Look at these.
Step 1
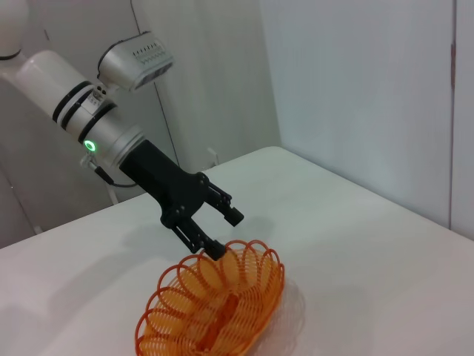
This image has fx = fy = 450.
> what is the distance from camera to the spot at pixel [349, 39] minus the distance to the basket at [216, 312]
by 151 mm
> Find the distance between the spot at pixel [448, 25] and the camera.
Around 474 mm.
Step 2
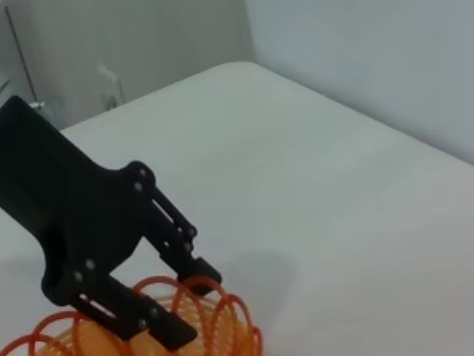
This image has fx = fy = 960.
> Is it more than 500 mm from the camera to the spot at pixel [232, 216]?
yes
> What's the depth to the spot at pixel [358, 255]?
Its depth is about 616 mm.
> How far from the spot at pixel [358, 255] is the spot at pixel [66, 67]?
Somewhere around 1353 mm.
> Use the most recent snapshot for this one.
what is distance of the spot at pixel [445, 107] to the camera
Close to 691 mm.
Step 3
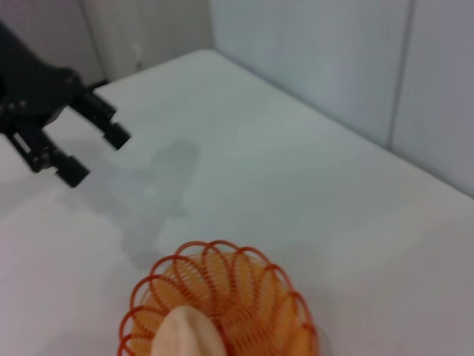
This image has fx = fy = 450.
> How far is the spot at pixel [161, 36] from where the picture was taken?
About 1342 mm from the camera.
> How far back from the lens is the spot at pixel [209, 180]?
Somewhere near 549 mm.
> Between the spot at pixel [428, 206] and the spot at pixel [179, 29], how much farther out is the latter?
The gap is 752 mm.
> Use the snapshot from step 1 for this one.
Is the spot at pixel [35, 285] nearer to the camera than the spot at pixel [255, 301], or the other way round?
The spot at pixel [255, 301] is closer.
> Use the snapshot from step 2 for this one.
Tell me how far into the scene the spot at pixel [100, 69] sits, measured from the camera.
Approximately 1726 mm.
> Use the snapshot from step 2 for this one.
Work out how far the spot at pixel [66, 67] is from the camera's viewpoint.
It's 1877 mm away.
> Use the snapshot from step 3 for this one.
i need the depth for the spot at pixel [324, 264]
Roughly 436 mm.
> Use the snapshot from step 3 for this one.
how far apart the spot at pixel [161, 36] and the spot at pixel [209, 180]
921 mm or so.
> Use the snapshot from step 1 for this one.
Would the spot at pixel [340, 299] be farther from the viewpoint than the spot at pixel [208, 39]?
no
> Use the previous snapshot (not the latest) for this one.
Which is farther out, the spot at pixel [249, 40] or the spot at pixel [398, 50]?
The spot at pixel [249, 40] is farther.
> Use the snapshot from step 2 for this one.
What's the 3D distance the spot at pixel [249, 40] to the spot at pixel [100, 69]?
They're about 836 mm apart.
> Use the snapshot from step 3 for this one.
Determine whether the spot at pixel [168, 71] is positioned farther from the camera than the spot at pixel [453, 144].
yes
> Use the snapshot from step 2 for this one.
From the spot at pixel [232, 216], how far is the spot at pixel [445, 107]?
About 169 mm apart.
